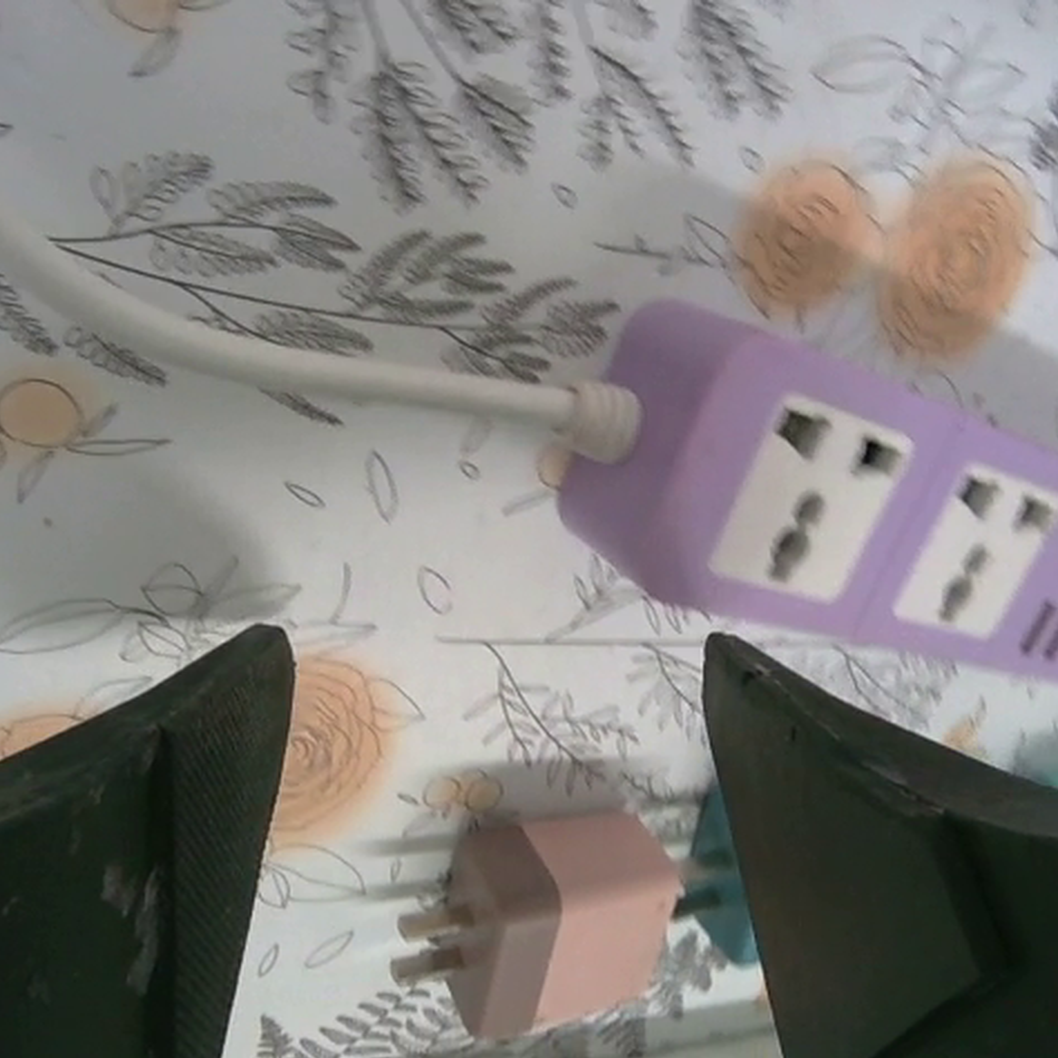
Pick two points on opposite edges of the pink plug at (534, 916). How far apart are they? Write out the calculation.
Real size ≈ 4.5 cm
Opposite edges: (518, 823), (553, 1023)
Size in the image = √((553 − 518)² + (1023 − 823)²) = 203 px
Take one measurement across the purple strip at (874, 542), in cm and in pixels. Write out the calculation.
Real size ≈ 4.8 cm
Opposite edges: (838, 638), (929, 400)
Size in the image = √((929 − 838)² + (638 − 400)²) = 255 px
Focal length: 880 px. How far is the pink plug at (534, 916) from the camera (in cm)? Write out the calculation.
Distance = focal length × real size ÷ size in the image = 880 × 4.5 ÷ 203 = 19.5 cm
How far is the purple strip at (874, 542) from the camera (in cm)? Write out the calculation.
Distance = focal length × real size ÷ size in the image = 880 × 4.8 ÷ 255 = 16.6 cm
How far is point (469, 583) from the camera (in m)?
0.172
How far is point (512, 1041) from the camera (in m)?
0.235
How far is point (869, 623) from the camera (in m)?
0.174
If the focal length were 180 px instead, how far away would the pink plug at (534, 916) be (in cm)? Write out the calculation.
Distance = focal length × real size ÷ size in the image = 180 × 4.5 ÷ 203 = 4.0 cm
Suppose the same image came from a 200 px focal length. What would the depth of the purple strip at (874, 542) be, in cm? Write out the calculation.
Distance = focal length × real size ÷ size in the image = 200 × 4.8 ÷ 255 = 3.8 cm
